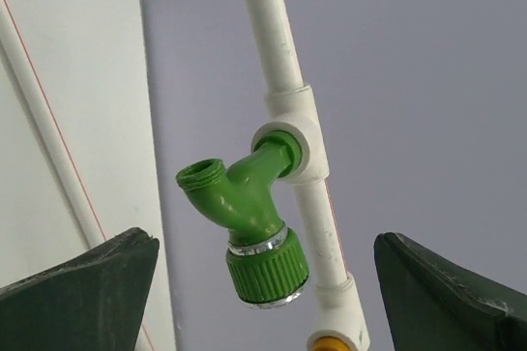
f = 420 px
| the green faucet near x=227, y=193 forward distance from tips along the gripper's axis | 0.025m |
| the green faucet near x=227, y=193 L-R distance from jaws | 0.016m to the left |
